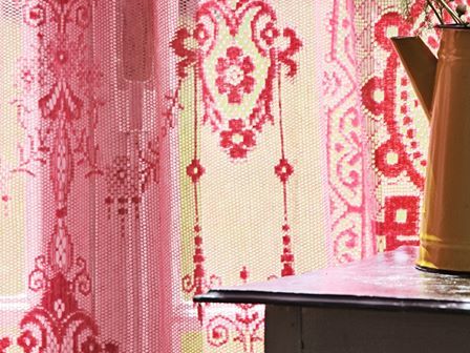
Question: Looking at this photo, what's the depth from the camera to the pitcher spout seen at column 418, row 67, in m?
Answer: 1.664

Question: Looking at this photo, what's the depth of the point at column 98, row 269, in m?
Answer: 1.910

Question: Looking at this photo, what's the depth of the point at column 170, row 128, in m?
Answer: 1.913

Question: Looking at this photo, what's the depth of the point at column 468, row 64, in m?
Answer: 1.587

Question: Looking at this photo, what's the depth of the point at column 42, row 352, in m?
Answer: 1.918

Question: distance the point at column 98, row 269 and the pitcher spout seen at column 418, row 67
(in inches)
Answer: 18.5

